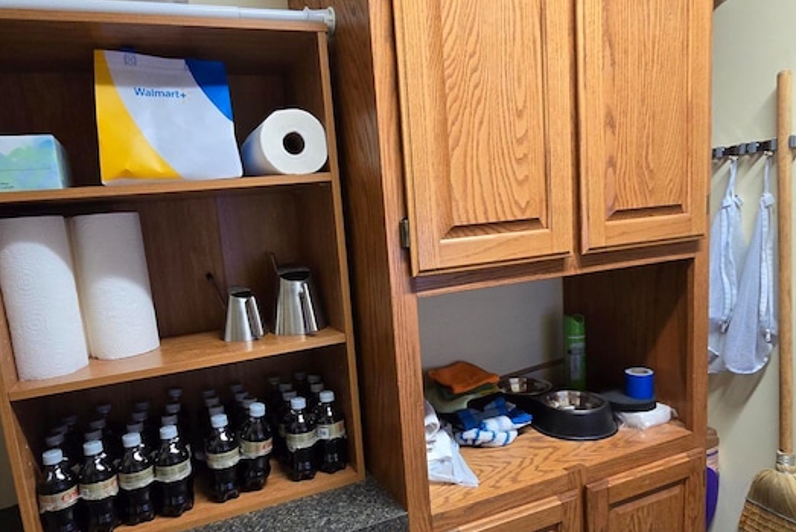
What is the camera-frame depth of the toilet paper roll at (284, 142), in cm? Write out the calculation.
Edges: (240, 150), (328, 150)
Actual size parallel to the image plane ~ 17.0 cm
Size in pixels = 328 - 240 = 88 px
Focal length ~ 510 px
Distance from the camera = focal length * actual size / size in pixels = 510 * 17.0 / 88 = 98.5 cm
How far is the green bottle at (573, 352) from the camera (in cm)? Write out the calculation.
Edges: (575, 315), (576, 390)
Actual size parallel to the image plane ~ 21.6 cm
Size in pixels = sqrt((576 - 575)**2 + (390 - 315)**2) = 75 px
Distance from the camera = focal length * actual size / size in pixels = 510 * 21.6 / 75 = 146.9 cm
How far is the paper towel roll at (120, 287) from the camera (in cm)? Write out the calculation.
Edges: (101, 213), (126, 359)
Actual size parallel to the image plane ~ 28.7 cm
Size in pixels = sqrt((126 - 101)**2 + (359 - 213)**2) = 148 px
Distance from the camera = focal length * actual size / size in pixels = 510 * 28.7 / 148 = 98.9 cm
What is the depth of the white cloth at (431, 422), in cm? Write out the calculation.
Edges: (429, 401), (429, 451)
Actual size parallel to the image plane ~ 11.5 cm
Size in pixels = 451 - 401 = 50 px
Distance from the camera = focal length * actual size / size in pixels = 510 * 11.5 / 50 = 117.3 cm
